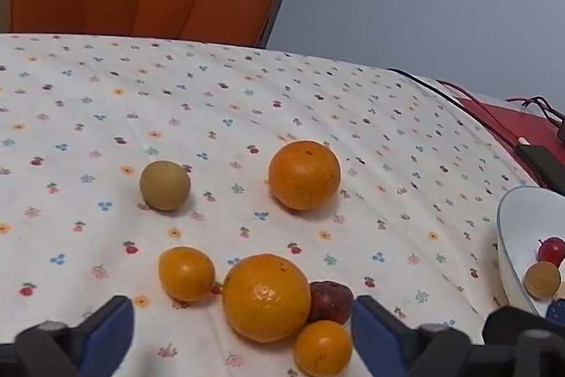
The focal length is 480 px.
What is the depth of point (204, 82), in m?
0.384
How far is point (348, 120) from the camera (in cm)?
40.2
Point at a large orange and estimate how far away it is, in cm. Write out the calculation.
Position in the image: (266, 296)
Endpoints: (222, 298), (310, 298)
Span in the image = 310 - 222 = 88 px
Physical span ~ 3.8 cm
Distance = focal length * physical span / span in the image = 480 * 3.8 / 88 = 20.7 cm
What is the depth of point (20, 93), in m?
0.305
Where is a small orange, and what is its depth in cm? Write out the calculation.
Position in the image: (185, 271)
Endpoints: (158, 274), (215, 274)
Span in the image = 215 - 158 = 57 px
Physical span ~ 2.5 cm
Distance = focal length * physical span / span in the image = 480 * 2.5 / 57 = 21.1 cm
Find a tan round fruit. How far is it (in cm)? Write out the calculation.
Position in the image: (163, 181)
Endpoints: (139, 186), (190, 186)
Span in the image = 190 - 139 = 51 px
Physical span ~ 2.7 cm
Distance = focal length * physical span / span in the image = 480 * 2.7 / 51 = 25.4 cm
